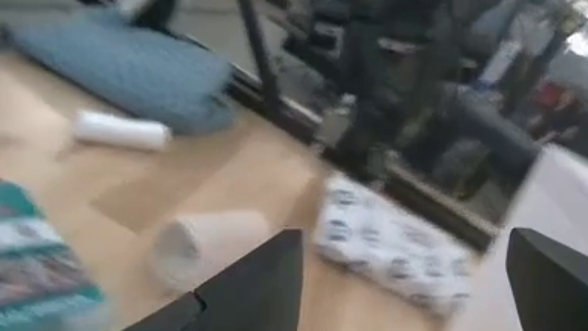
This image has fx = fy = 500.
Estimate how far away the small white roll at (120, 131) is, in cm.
43.7
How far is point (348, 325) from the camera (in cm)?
42.7
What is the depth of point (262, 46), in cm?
73.9
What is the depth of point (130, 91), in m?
0.506
